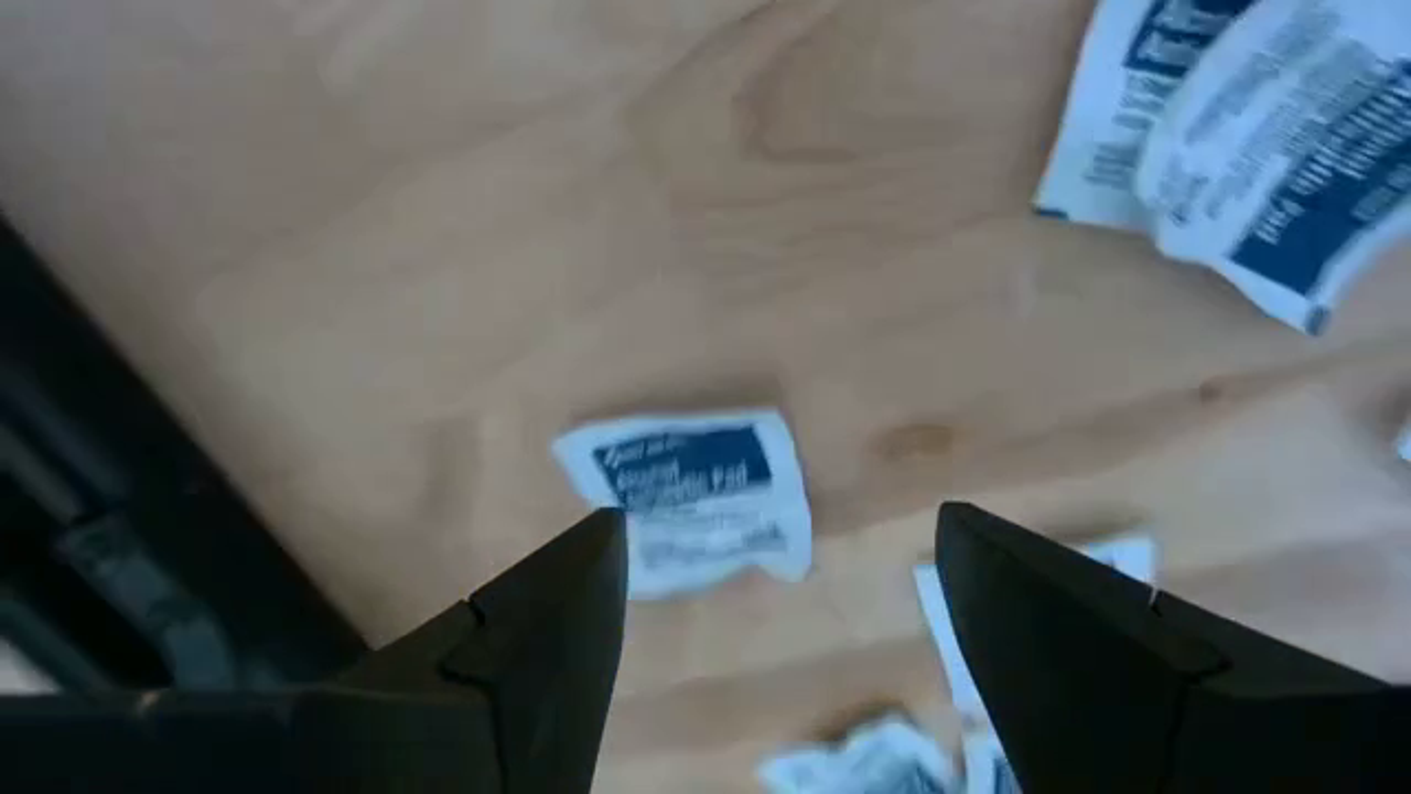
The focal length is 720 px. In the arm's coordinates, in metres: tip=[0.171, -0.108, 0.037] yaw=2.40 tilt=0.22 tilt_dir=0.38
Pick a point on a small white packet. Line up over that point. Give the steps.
Small white packet: at (889, 759)
Spot straight below the gripper: (781, 382)
Error right in the image ~ 0.036 m
Error up in the image ~ -0.119 m
Image right, in the arm's axes = (cos(yaw), sin(yaw)) = (cos(2.40), sin(2.40)) = (-0.737, 0.675)
Image up, in the arm's axes = (-sin(yaw), cos(yaw)) = (-0.675, -0.737)
Move = error right * image right + error up * image up = 0.036 * (-0.737, 0.675) + (-0.119) * (-0.675, -0.737) = (0.054, 0.112) m
Goal = tip + move = (0.171, -0.108) + (0.054, 0.112) = (0.225, 0.004) m
Distance to move = sqrt(0.054**2 + 0.112**2) = 0.124 m
Lined up before moving (within 0.02 m)? 0.124 >= 0.02, so no
